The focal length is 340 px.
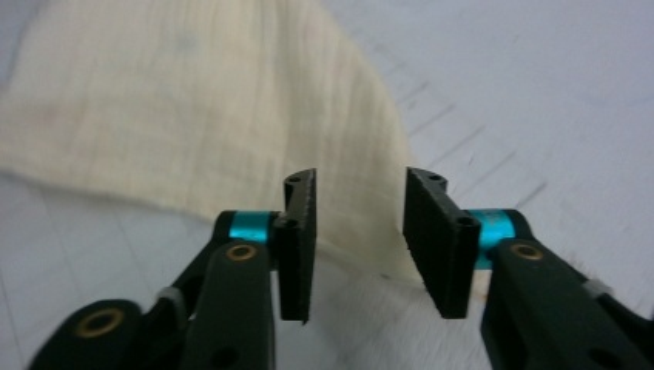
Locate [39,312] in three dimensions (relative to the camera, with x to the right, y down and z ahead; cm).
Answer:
(-11.2, 5.0, 13.0)

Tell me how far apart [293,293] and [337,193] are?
0.247 feet

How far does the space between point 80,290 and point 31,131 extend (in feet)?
0.323

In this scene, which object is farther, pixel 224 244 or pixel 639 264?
pixel 639 264

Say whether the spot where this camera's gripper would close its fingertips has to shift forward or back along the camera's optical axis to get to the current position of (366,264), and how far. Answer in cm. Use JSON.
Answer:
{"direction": "forward", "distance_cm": 2.4}

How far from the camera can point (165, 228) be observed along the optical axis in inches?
5.74

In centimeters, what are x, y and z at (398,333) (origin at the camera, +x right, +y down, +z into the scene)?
(2.7, 5.5, 12.4)

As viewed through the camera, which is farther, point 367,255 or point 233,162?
point 233,162

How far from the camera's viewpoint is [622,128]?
168mm

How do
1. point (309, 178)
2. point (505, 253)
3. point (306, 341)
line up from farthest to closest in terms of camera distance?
point (306, 341)
point (309, 178)
point (505, 253)

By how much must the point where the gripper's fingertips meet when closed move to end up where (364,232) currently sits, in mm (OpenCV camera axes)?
(7, 13, 23)

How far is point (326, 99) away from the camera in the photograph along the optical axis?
172 millimetres

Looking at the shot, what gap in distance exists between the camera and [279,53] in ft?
0.628

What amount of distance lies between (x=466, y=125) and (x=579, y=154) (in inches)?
2.13

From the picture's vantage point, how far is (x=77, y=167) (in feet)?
0.534

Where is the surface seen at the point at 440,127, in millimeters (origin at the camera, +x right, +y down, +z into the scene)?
(58, -29, 171)

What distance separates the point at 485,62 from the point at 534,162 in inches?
2.74

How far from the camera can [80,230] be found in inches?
5.77

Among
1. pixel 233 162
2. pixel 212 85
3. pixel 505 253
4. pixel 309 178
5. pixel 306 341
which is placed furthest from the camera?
pixel 212 85

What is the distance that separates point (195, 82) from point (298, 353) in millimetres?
151

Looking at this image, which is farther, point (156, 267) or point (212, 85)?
point (212, 85)

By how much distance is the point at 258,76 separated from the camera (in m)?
0.188

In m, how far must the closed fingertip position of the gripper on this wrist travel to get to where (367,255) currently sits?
0.035

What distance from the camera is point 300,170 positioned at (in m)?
0.159

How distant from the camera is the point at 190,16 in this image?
212 mm

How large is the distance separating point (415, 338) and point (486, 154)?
0.304ft

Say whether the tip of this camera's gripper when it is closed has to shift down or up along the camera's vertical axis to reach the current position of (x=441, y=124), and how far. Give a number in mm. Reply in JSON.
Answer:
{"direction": "up", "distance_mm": 38}
